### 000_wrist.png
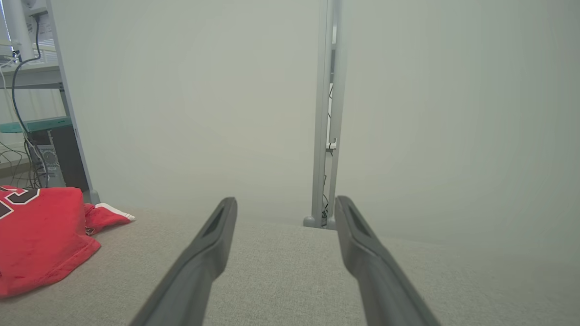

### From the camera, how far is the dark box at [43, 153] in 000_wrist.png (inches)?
About 58.7 inches.

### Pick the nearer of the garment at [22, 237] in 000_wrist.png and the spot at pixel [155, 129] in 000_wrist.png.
The garment at [22, 237] in 000_wrist.png.

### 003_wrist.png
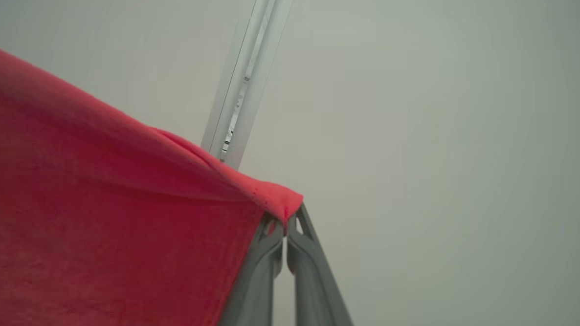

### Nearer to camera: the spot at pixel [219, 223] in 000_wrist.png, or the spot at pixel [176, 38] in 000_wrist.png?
The spot at pixel [219, 223] in 000_wrist.png.

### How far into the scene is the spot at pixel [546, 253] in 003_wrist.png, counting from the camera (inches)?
About 14.9 inches.

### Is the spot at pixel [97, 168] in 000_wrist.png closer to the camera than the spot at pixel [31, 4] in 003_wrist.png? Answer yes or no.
No.

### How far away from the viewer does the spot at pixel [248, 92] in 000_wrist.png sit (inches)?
About 29.4 inches.

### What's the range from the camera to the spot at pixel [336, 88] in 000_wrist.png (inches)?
About 27.2 inches.

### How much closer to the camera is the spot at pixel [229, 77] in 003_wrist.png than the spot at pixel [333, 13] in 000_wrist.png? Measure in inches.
8.1 inches.

